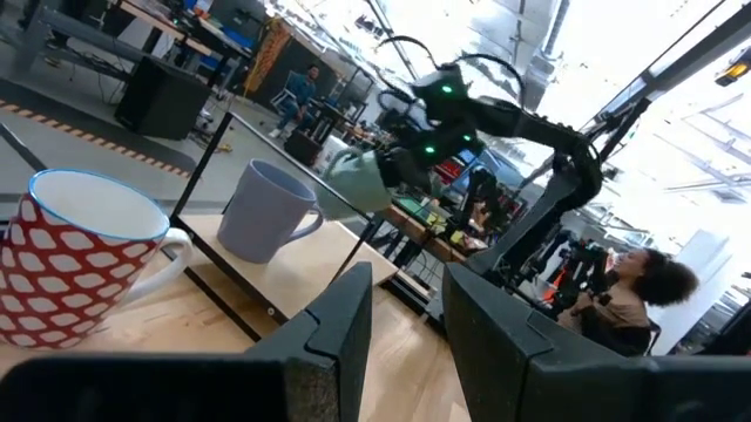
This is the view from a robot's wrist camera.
What is the current distance between the fingertips and the white handle at 147,286 (cm)? Round it. -> Around 28 centimetres.
Relative to the hand, does the lavender-blue mug at 272,201 fall on the left or right? -> Left.
from the fingertips, is the spotted mug at 87,232 under 10 centimetres away -> No.
What forward distance along the gripper's axis separates the fingertips from the lavender-blue mug at 272,201 (cm)? Round it. -> Around 29 centimetres.
